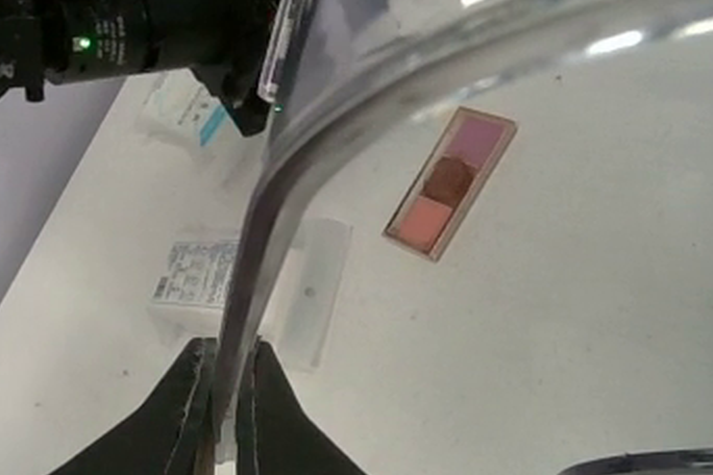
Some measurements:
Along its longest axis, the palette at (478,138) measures 4.1 in.
